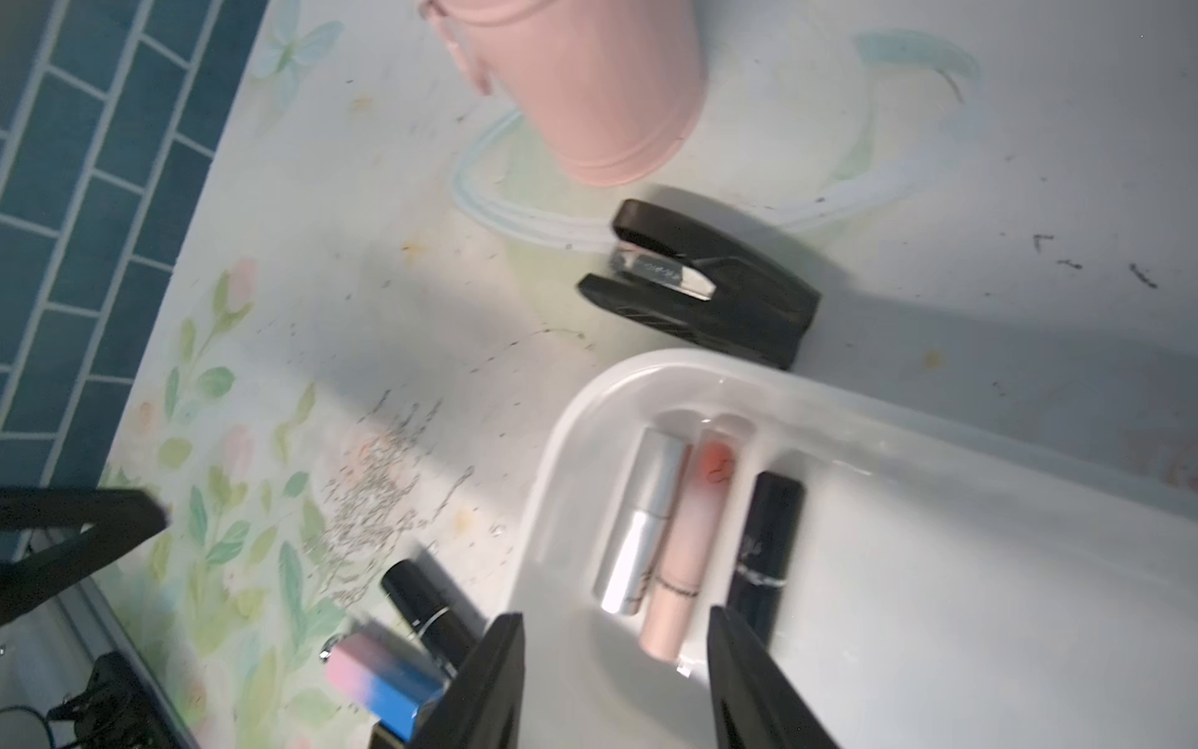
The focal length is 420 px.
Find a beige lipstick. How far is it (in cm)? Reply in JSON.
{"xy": [709, 474], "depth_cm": 17.9}
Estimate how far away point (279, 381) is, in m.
0.320
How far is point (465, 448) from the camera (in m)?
0.249
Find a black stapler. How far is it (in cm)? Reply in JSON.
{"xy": [692, 284], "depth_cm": 18.2}
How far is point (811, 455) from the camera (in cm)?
18.1
